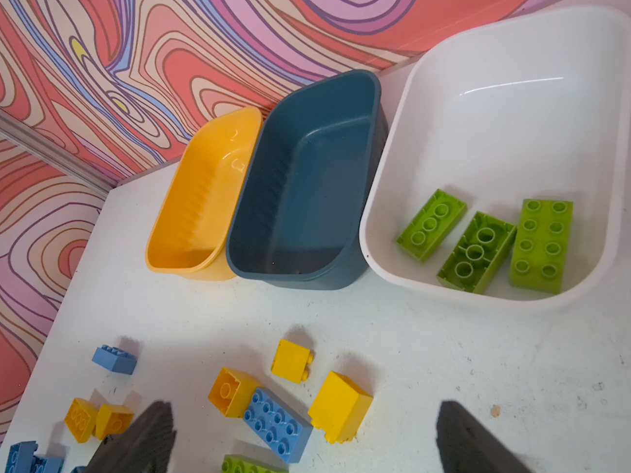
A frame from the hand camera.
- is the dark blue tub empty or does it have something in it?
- it looks empty.
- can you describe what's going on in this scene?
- three open tubs sit side by side on a pale tabletop, and the white one has some green toy bricks in it. more bricks in blue, yellow and green are scattered on the table near the dark gripper fingers. behind the table there's a brightly patterned surface.
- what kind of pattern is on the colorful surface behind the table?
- wavy, swirling lines, mostly in pinks and reds
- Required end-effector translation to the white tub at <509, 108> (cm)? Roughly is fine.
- right 21 cm, up 4 cm, forward 28 cm
